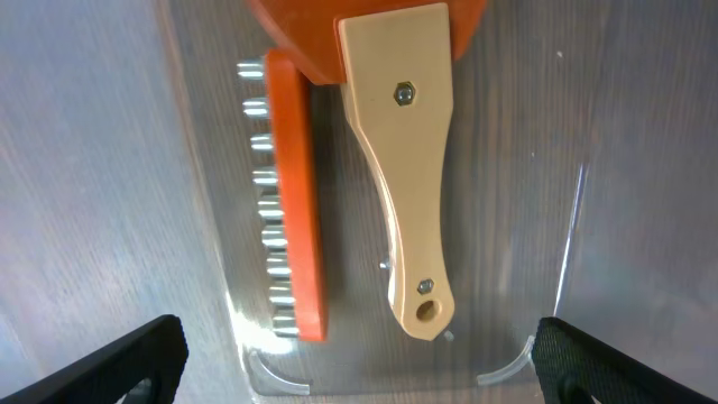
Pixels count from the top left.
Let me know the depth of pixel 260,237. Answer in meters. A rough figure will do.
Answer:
0.16 m
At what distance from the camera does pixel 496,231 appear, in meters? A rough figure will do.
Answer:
0.17 m
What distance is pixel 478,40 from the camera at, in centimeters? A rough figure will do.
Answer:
14 cm
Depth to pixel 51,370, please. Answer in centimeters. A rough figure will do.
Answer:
19 cm
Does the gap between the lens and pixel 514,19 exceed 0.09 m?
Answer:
yes
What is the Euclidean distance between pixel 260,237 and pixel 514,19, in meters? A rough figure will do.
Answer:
0.14 m
